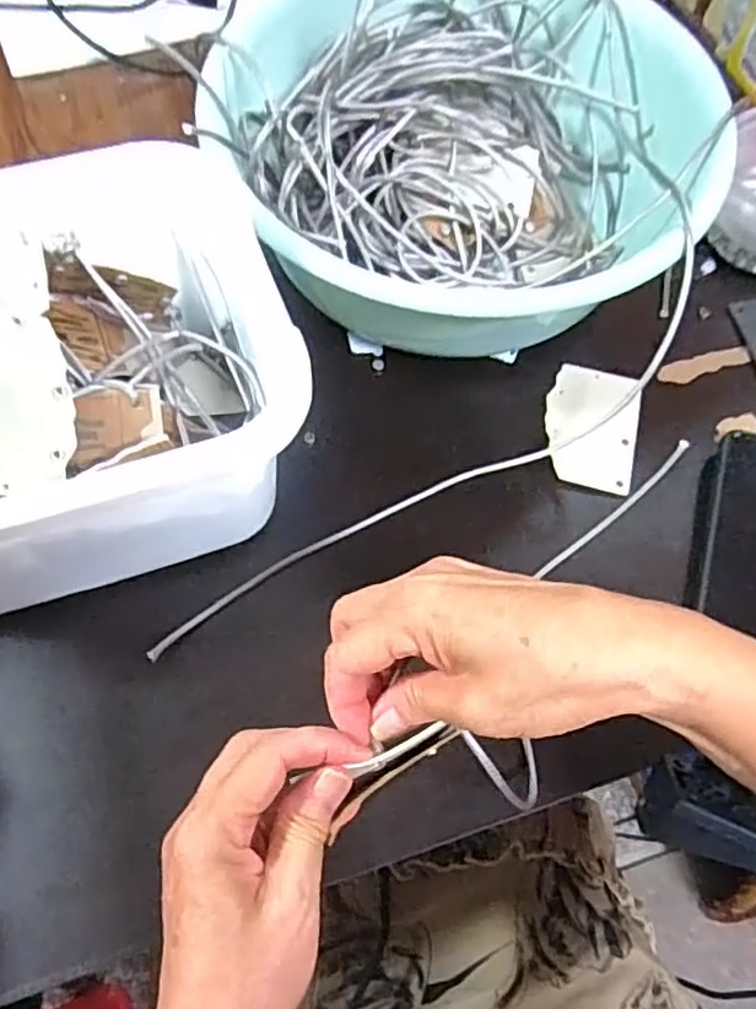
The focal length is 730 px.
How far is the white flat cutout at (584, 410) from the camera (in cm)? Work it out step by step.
Edge pixels: (592, 368), (592, 491)
True span ≈ 7.6 cm
Apparent span = 491 - 368 = 123 px
Depth = focal length × true span / apparent span = 730 × 7.6 / 123 = 45.1 cm
